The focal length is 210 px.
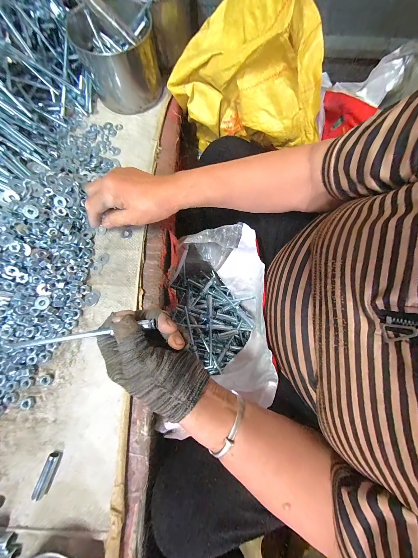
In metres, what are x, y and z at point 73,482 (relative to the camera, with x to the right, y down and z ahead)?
(-0.161, 0.242, 0.244)

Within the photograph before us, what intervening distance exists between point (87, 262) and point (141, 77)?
331mm

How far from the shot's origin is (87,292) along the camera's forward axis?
0.304 meters

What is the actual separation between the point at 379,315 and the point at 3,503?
449 mm

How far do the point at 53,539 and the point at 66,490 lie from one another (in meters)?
0.041

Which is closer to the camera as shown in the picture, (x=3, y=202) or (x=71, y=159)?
(x=3, y=202)

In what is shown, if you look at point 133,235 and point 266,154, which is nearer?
point 266,154

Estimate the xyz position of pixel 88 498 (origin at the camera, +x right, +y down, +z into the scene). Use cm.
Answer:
(-14.1, 25.8, 24.1)

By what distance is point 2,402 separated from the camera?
25.9 centimetres

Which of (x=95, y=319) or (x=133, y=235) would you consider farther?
(x=133, y=235)

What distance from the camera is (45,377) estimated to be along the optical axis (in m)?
0.273

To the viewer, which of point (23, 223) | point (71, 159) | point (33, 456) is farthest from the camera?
point (71, 159)

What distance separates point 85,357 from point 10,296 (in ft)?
0.420

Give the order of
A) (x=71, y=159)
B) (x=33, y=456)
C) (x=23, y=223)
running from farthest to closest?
(x=71, y=159), (x=23, y=223), (x=33, y=456)

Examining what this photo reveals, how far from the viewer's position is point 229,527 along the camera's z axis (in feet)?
1.318

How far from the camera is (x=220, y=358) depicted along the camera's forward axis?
0.437m

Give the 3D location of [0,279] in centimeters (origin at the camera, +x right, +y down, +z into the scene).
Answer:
(-27.9, 0.1, 27.4)

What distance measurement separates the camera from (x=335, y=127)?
501 mm

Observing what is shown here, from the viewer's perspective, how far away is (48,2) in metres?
0.316

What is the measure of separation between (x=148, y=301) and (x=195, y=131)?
1.453ft

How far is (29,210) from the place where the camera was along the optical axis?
0.299m

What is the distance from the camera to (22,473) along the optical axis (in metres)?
0.247
